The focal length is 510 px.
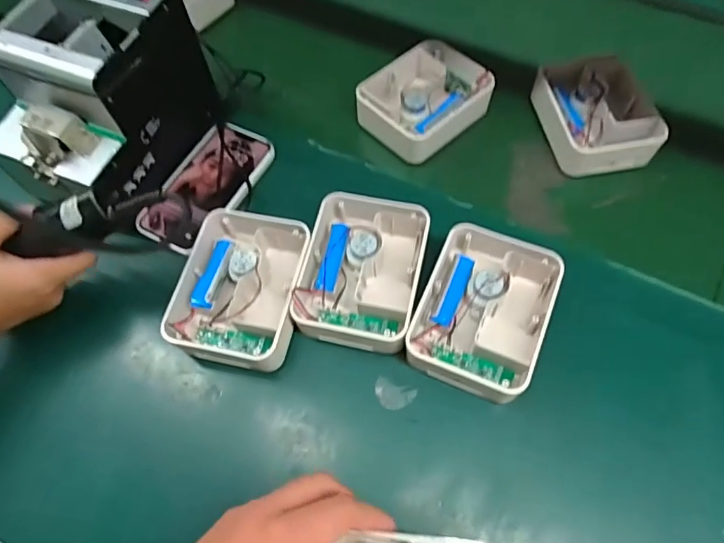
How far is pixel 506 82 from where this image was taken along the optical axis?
0.578 meters

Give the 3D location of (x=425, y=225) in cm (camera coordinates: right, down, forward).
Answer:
(5.5, -4.0, 44.4)

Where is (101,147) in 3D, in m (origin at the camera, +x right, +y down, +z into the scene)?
(-0.229, -0.109, 0.445)

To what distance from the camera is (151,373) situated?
1.440 ft

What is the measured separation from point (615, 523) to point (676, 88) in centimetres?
65.2

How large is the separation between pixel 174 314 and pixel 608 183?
1.450ft

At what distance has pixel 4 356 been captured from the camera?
0.433m

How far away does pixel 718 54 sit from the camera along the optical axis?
0.689m

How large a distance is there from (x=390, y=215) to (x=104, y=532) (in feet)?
1.137

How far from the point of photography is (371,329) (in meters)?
0.428

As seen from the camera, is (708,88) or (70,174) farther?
(708,88)

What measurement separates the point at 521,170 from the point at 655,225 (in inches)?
5.58

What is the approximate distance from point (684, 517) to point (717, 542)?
24mm

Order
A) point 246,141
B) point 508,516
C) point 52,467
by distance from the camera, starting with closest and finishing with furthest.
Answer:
point 508,516
point 52,467
point 246,141

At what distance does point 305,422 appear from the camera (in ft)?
1.354

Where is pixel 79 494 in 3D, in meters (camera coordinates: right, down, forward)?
(-0.226, 0.179, 0.406)

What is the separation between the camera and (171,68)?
1.554 feet

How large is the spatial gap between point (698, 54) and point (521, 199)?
1.426 feet

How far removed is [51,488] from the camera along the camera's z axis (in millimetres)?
404

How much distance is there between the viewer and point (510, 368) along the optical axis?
0.404 metres

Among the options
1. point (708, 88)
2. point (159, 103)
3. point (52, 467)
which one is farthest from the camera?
point (708, 88)

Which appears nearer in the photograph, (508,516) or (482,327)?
(508,516)

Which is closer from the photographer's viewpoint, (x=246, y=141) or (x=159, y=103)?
(x=159, y=103)
